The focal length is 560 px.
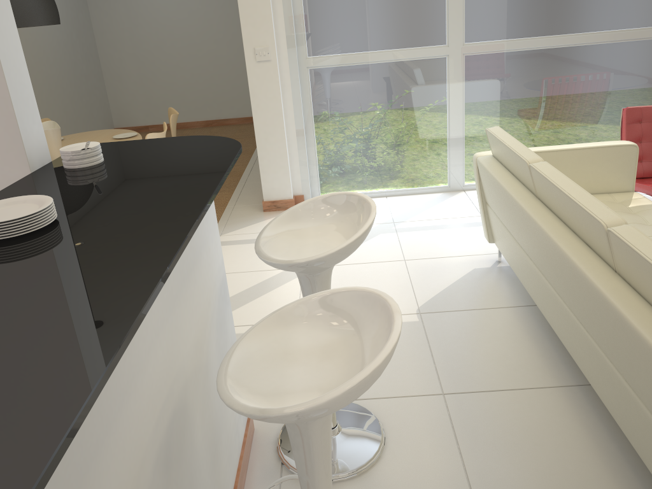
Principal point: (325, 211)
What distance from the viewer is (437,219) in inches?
177

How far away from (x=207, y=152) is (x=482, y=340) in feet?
5.66

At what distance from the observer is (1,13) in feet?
6.22

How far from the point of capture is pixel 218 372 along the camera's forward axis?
1.33 meters

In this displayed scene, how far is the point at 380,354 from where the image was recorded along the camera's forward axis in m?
1.16

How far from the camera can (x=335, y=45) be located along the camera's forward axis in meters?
4.65

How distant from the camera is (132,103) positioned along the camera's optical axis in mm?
8869

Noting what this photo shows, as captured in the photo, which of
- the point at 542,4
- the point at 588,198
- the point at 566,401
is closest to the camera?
the point at 588,198

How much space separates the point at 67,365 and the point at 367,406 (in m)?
1.86

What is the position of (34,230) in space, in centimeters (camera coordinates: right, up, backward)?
(-72, -5, -139)

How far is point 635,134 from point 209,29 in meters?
6.36

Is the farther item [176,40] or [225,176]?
[176,40]

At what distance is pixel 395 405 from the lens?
2.49 metres

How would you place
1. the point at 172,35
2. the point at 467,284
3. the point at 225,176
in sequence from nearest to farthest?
the point at 225,176, the point at 467,284, the point at 172,35

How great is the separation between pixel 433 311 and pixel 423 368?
0.54 meters

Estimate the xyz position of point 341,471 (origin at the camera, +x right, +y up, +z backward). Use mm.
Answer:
(59, -982, -2127)

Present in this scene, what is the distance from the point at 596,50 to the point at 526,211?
9.28 ft

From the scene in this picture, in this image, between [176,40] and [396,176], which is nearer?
[396,176]

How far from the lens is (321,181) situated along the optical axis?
506cm

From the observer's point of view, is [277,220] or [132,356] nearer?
[132,356]

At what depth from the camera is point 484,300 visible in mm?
3263

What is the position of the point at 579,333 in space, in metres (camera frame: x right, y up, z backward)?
(1.00, -0.48, -2.22)

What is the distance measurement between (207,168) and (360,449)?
4.09 ft
